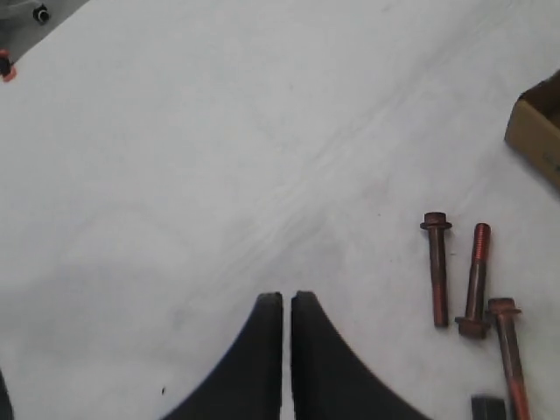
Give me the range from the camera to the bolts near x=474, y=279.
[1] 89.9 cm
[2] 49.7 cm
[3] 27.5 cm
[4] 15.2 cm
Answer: 3
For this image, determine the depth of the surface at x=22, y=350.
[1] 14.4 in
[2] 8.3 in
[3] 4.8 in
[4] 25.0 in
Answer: 1
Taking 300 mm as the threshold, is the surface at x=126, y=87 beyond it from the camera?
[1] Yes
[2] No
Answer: 1
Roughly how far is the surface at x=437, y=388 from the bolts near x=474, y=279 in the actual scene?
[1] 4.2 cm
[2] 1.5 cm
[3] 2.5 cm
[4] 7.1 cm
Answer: 4
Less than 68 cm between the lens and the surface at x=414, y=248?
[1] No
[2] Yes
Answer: 2
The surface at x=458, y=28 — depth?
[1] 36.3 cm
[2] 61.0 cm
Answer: 1
